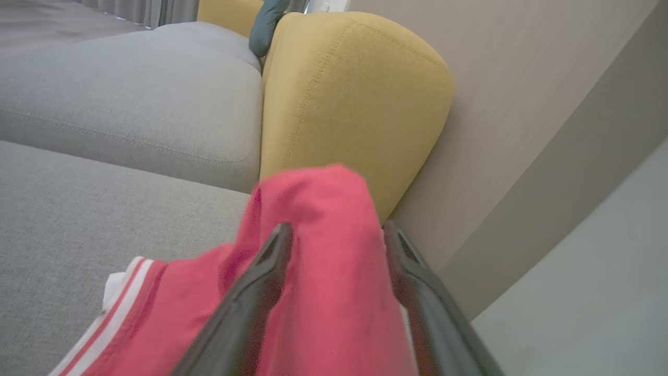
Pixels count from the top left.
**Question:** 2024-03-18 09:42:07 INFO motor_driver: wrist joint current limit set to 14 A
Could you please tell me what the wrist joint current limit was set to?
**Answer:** The wrist joint current limit was set to 14 A.

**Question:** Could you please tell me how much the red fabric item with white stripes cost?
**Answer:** Sorry, the photo can't show its price.

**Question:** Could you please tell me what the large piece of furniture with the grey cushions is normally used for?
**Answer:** Sitting or lounging on.

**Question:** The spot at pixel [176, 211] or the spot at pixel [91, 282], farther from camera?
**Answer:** The spot at pixel [176, 211].

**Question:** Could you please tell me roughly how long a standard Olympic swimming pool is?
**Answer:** About 50 metres.

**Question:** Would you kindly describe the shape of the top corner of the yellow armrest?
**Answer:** Rounded.

